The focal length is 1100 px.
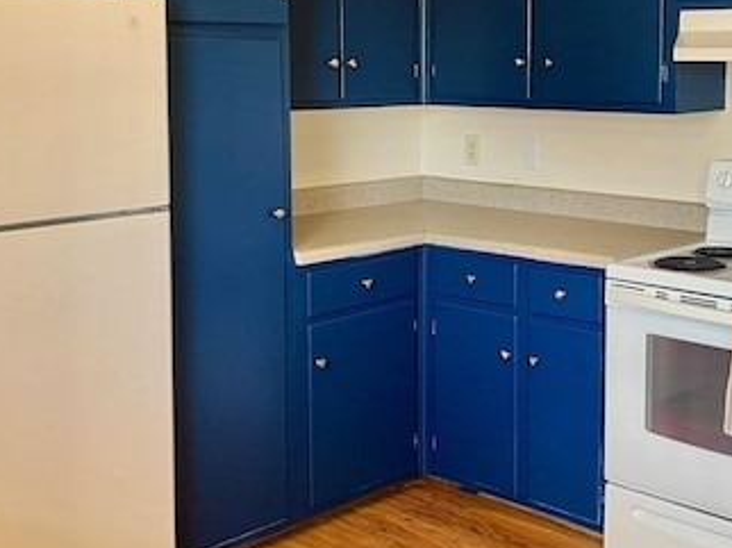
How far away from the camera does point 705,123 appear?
3.50m

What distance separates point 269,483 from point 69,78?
1.41m

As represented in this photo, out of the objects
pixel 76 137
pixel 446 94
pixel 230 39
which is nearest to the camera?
pixel 76 137

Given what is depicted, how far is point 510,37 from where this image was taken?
12.1ft

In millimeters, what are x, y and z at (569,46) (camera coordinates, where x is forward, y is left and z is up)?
(3500, -664, 741)

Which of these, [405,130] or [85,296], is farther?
[405,130]

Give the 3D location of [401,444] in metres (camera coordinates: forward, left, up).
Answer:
(3.79, -0.12, -0.57)

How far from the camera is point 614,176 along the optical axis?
3789 millimetres

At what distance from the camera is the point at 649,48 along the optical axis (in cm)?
329

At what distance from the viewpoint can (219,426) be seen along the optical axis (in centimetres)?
324

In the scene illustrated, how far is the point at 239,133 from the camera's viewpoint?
3.15 meters

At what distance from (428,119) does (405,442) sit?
1.33 metres

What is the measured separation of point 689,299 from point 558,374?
2.01ft

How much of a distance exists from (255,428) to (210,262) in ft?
1.77

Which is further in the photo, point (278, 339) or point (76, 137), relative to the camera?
point (278, 339)

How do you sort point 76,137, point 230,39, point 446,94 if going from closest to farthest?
point 76,137
point 230,39
point 446,94

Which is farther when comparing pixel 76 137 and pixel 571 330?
pixel 571 330

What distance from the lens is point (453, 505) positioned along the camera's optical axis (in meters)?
3.70

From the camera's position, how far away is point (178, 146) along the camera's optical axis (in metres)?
3.02

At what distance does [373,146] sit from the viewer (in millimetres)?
4216

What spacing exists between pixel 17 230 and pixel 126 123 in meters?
0.37

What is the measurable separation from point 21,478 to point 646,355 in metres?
1.63

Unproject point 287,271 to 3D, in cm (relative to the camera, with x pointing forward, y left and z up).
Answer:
(334, 23, 1)
